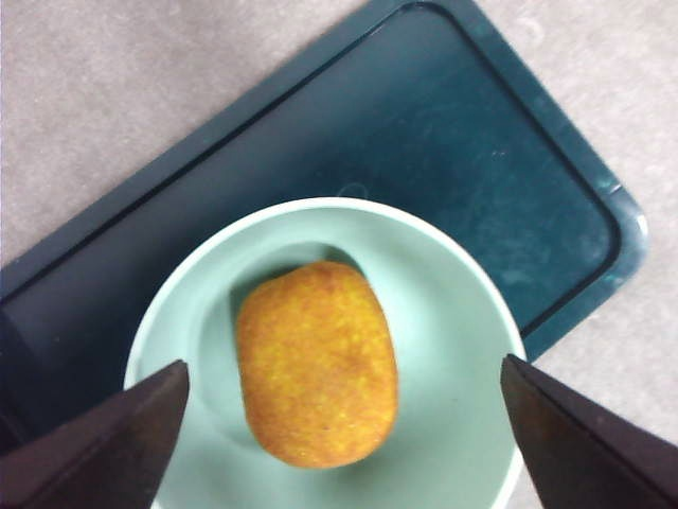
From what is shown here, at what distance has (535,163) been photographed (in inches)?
8.36

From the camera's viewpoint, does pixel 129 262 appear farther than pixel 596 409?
Yes

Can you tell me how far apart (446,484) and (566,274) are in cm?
10.2

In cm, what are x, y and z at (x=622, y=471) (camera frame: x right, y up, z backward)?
(4.4, -3.4, -7.6)

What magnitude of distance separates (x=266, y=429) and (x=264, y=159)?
0.110 metres

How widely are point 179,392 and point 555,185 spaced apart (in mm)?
174

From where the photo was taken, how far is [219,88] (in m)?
0.212

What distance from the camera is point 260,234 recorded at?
0.163m

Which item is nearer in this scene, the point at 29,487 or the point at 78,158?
the point at 29,487

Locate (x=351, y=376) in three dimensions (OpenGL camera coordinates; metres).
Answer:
(0.001, -0.040, -0.158)

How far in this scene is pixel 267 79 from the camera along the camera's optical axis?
0.209 metres

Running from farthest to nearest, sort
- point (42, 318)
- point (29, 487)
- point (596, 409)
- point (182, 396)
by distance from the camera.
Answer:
point (42, 318)
point (182, 396)
point (596, 409)
point (29, 487)

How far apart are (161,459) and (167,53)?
6.88 inches

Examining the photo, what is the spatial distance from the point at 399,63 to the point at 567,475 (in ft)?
0.580

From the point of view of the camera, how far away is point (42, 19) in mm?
212

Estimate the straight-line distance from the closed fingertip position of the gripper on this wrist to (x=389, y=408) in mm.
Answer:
49

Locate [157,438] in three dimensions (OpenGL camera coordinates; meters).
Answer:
(-0.041, -0.040, -0.105)

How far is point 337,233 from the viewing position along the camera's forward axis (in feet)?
0.573

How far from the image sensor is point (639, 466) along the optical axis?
74 millimetres

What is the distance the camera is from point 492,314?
156 millimetres

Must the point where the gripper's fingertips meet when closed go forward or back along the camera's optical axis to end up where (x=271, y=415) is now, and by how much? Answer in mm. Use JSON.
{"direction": "forward", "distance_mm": 34}

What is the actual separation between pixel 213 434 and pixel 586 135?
0.202 m

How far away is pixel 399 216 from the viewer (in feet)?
0.507

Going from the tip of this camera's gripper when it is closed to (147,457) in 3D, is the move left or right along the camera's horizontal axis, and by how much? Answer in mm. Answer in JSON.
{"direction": "left", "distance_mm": 43}

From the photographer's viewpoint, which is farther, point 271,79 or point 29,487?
point 271,79

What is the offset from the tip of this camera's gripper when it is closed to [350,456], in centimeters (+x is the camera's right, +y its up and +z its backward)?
(0.0, -3.7, -3.8)

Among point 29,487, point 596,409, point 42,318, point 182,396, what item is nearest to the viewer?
point 29,487
